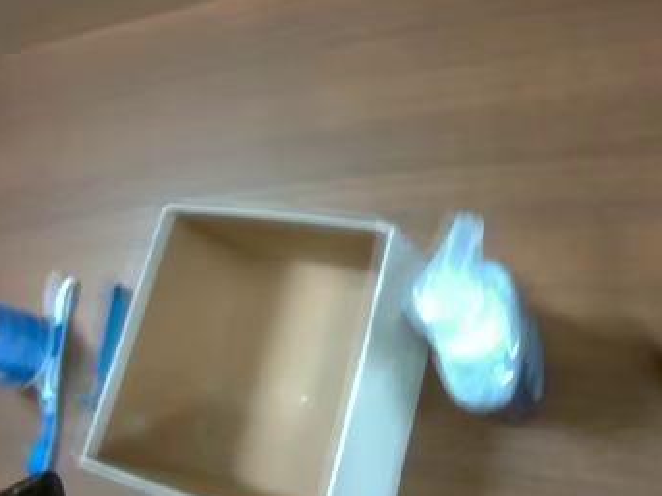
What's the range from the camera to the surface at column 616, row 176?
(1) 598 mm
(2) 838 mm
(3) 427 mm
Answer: 3
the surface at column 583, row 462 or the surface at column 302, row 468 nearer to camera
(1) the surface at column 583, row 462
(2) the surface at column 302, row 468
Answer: 1
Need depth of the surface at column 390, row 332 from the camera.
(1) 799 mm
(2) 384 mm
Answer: 2
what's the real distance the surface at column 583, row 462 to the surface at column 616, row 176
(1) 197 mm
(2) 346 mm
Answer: 1
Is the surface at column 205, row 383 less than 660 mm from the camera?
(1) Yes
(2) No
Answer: 1
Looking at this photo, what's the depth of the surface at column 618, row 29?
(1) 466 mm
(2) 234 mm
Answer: 1
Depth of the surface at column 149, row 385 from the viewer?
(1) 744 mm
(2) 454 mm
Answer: 2
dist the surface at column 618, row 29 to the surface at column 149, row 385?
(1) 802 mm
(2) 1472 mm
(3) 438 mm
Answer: 3
